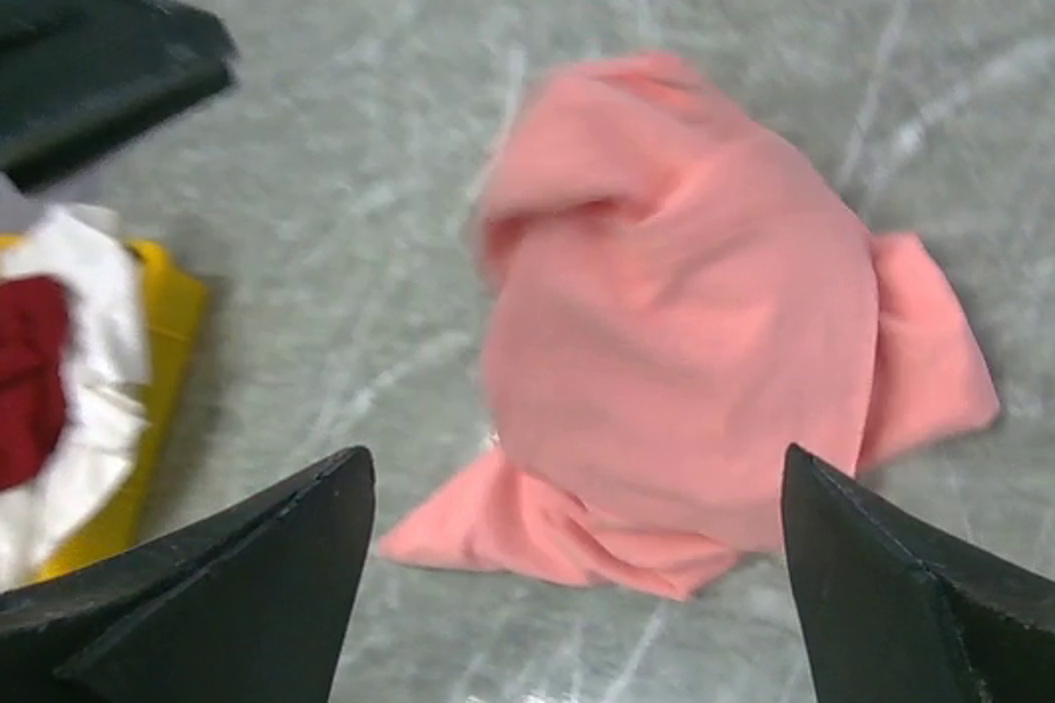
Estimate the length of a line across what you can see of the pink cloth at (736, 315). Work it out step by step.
Actual span: about 23.8 cm
Opposite edges: (655, 592), (788, 143)
Apparent span = sqrt((788 - 655)^2 + (592 - 143)^2) = 468 px
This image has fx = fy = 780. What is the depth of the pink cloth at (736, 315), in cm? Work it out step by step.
Distance from the camera = focal length * actual span / apparent span = 780 * 23.8 / 468 = 39.7 cm
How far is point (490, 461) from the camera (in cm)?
47.3
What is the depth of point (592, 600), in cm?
43.7
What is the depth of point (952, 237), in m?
0.407
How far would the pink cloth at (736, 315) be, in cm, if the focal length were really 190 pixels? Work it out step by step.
Distance from the camera = focal length * actual span / apparent span = 190 * 23.8 / 468 = 9.7 cm
